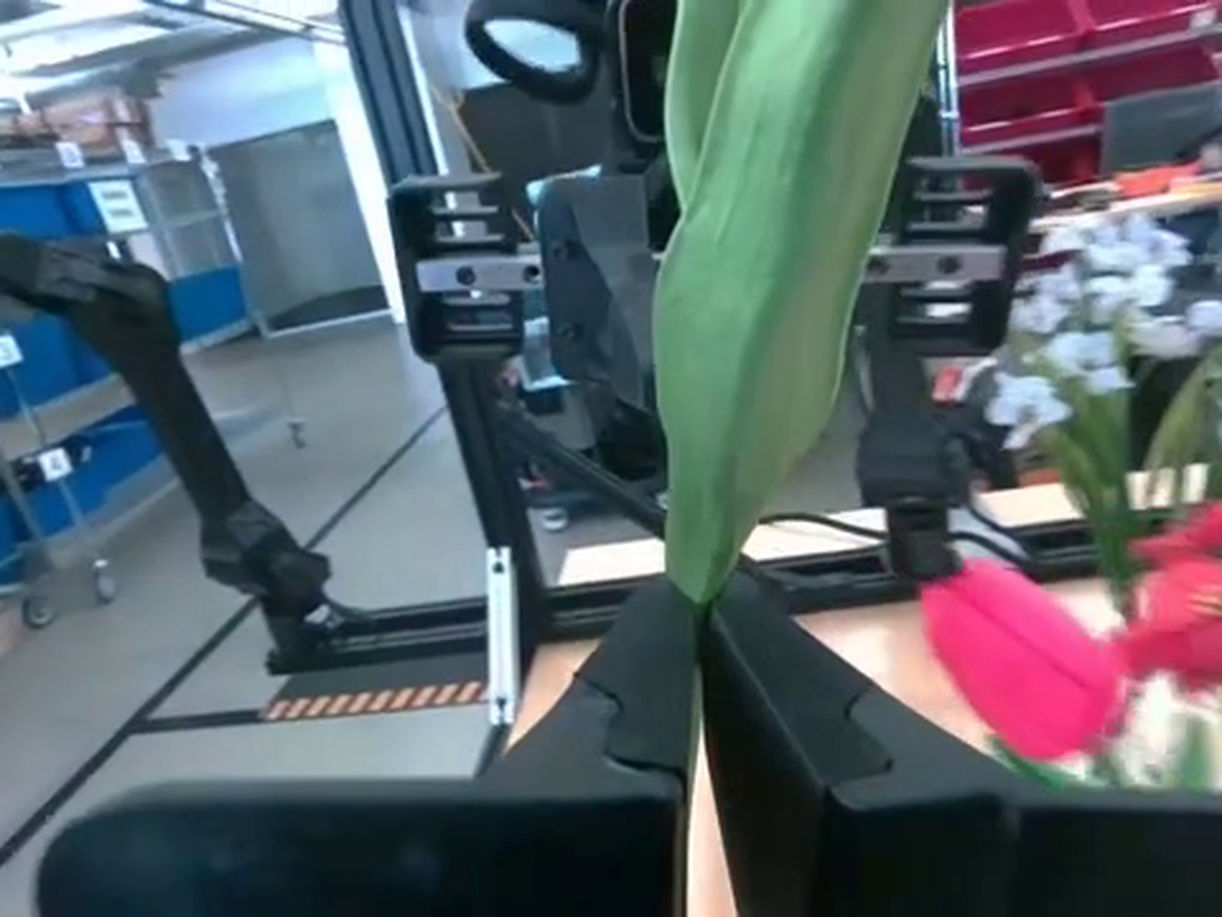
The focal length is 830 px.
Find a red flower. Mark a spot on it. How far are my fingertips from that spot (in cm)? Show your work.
Where the fingertips would meet: pixel (701, 605), depth ≈ 10.9 cm
Red flower: pixel (1037, 676), depth ≈ 17.1 cm
Ahead = object depth − fingertip depth = 17.1 − 10.9 = 6.2 cm
Right of the fingertips ≈ 7.6 cm
Down from the fingertips ≈ 2.6 cm
Straight-line distance = √(ahead² + right² + down²) = √(6.2² + 7.6² + 2.6²) = 10.1 cm
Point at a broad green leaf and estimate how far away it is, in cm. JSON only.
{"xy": [782, 334], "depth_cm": 9.1}
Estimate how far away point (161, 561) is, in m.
3.631
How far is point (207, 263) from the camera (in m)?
4.506
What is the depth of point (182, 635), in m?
2.924
